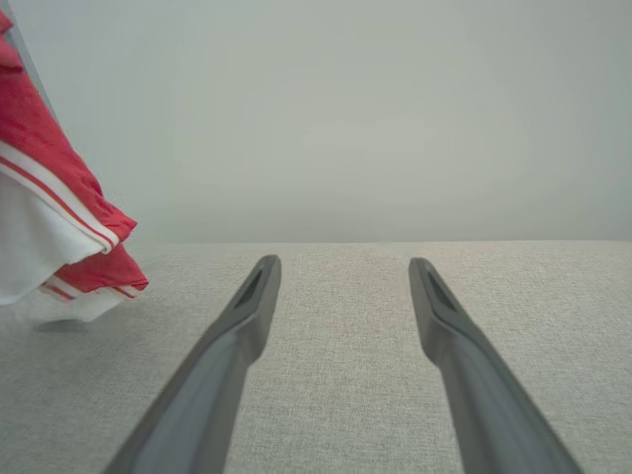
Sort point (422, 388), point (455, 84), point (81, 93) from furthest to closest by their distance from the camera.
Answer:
1. point (81, 93)
2. point (455, 84)
3. point (422, 388)

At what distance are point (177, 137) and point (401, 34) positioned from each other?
419 millimetres

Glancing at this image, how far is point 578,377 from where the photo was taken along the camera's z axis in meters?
0.212

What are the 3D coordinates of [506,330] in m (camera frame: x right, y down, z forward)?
(0.154, 0.076, 0.254)

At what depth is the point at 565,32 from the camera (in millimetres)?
383

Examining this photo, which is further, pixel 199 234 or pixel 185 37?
pixel 199 234

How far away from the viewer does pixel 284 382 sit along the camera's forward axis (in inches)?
9.05

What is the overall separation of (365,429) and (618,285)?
0.286 metres

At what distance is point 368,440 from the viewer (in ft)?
0.628

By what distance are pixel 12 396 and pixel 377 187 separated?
0.499 m

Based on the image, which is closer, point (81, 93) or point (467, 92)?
point (467, 92)

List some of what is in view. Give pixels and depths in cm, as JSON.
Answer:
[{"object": "pale wall", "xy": [373, 99], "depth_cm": 48.4}]

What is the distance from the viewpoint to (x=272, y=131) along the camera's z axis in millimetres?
551

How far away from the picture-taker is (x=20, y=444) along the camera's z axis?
0.213 m

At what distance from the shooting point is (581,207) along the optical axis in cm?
48.2

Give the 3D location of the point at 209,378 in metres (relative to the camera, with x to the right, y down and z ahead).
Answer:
(-0.022, 0.029, 0.068)

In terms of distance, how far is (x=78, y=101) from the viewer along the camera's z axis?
61.9cm

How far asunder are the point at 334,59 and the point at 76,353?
1.534 feet
